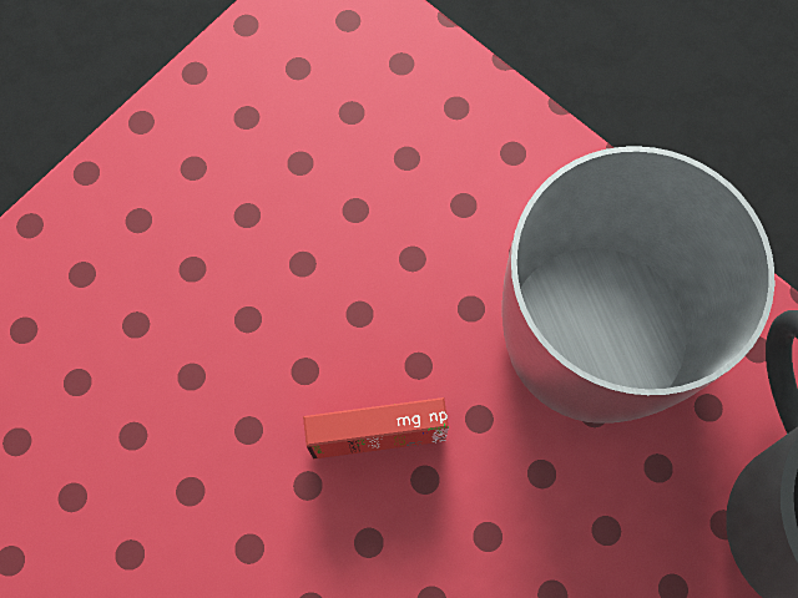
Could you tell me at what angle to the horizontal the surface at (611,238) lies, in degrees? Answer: 81 deg
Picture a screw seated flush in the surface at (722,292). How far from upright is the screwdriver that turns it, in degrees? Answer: 86 deg
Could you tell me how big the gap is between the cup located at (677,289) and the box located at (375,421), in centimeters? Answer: 3.2 cm
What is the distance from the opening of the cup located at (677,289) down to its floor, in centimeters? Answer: 8.5 cm
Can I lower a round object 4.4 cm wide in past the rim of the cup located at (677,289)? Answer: yes
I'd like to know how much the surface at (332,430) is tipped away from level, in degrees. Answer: 0 deg
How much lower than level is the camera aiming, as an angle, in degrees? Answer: 73 deg
